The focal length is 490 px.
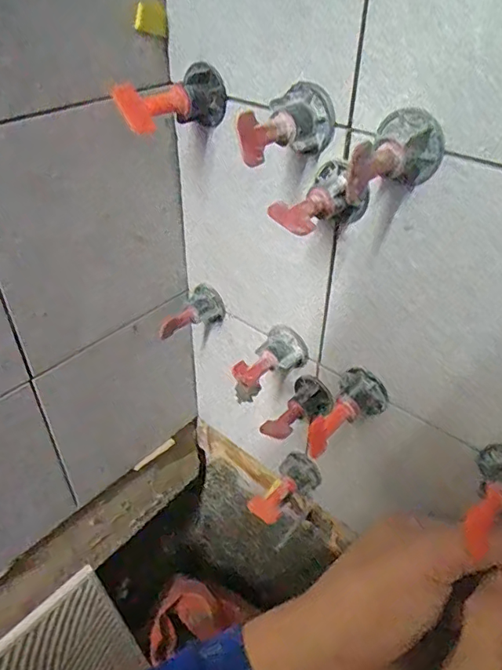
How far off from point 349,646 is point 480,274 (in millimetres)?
185

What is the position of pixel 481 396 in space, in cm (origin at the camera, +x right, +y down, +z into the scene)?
(12.1, 3.2, 26.1)

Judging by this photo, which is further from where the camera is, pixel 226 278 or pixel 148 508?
pixel 148 508

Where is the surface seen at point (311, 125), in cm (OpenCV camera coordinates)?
(2.9, -10.0, 23.7)

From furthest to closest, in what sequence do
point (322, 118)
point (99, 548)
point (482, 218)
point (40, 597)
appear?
point (99, 548) → point (40, 597) → point (322, 118) → point (482, 218)

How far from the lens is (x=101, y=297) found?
0.339 m

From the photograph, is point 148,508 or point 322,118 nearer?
point 322,118

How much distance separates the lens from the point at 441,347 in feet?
0.858

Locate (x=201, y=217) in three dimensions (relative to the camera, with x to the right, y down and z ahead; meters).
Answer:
(-0.035, -0.082, 0.348)

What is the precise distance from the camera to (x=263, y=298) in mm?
343

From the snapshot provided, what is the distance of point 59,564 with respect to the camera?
42.0 cm

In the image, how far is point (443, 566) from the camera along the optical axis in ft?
0.785

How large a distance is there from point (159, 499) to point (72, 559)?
102 mm

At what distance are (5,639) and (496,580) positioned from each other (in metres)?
0.368

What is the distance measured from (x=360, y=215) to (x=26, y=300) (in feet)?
0.657

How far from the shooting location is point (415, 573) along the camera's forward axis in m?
0.239

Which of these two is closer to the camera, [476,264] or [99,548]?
[476,264]

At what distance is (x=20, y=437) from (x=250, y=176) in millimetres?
222

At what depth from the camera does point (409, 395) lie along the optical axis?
29.6 cm

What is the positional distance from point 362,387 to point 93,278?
0.187m

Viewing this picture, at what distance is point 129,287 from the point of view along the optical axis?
1.158 ft

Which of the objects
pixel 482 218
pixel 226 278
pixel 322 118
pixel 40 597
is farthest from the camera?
pixel 40 597

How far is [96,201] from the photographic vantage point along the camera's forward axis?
0.289m
